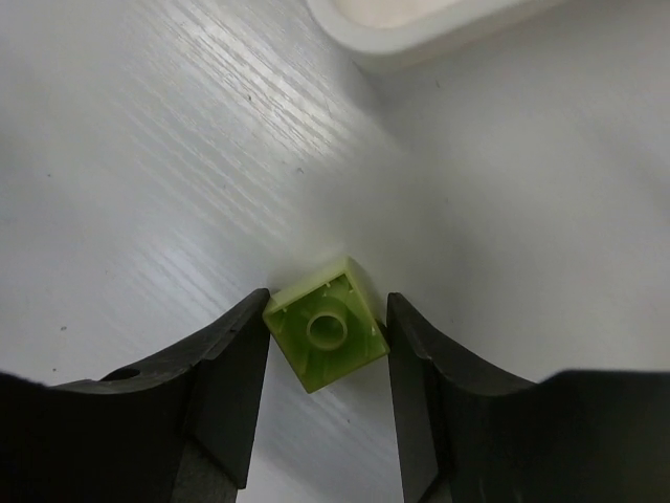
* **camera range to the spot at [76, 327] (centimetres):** 15
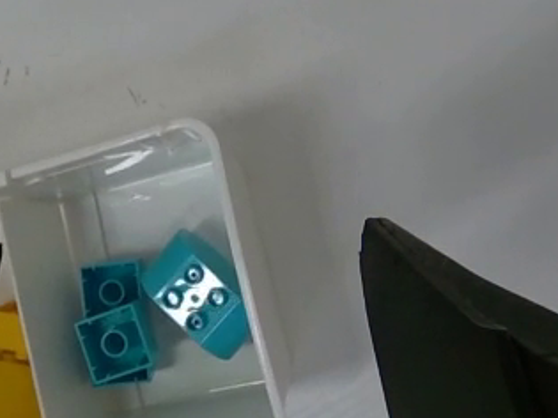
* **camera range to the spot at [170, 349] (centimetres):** 39
